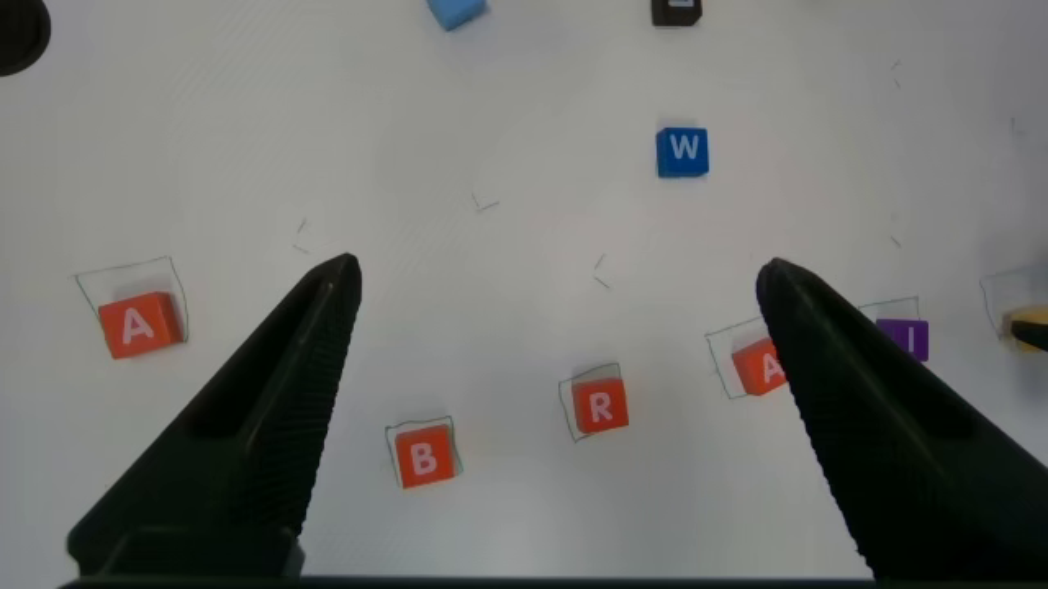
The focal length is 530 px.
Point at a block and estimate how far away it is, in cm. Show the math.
Location: (140, 319)
Edge pixels: (133, 298), (147, 350)
Apparent size = √((147 - 133)² + (350 - 298)²) = 54 px
Actual size ≈ 2.9 cm
Depth = focal length · actual size / apparent size = 530 · 2.9 / 54 = 28.5 cm
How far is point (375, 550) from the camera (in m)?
0.309
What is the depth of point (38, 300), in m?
0.284
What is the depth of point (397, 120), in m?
0.322
